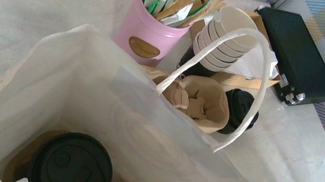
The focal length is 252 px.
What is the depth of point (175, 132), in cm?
21.3
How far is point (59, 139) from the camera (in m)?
0.267
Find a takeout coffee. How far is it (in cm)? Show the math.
Position in the image: (70, 168)
Endpoints: (32, 157), (112, 177)
Span in pixels = √((112 − 32)² + (177 − 157)²) = 82 px
True span ≈ 8.4 cm
Distance from the camera = focal length × true span ÷ span in pixels = 252 × 8.4 ÷ 82 = 25.8 cm
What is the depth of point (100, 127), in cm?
29.1
